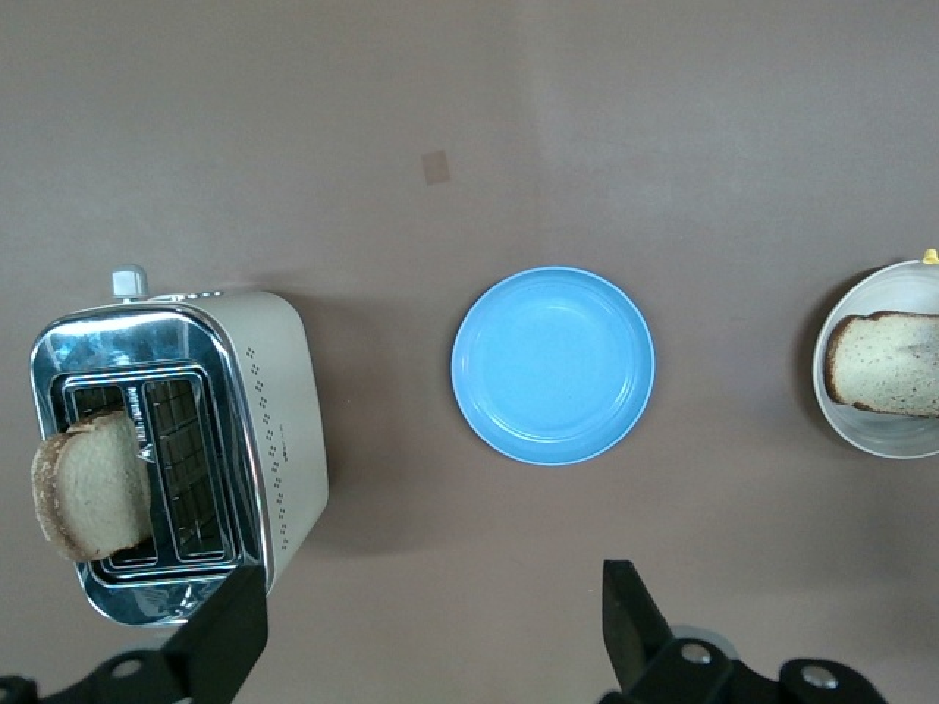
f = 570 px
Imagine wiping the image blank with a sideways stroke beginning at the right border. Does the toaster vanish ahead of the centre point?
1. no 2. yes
1.

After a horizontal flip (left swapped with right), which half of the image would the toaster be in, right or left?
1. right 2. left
1.

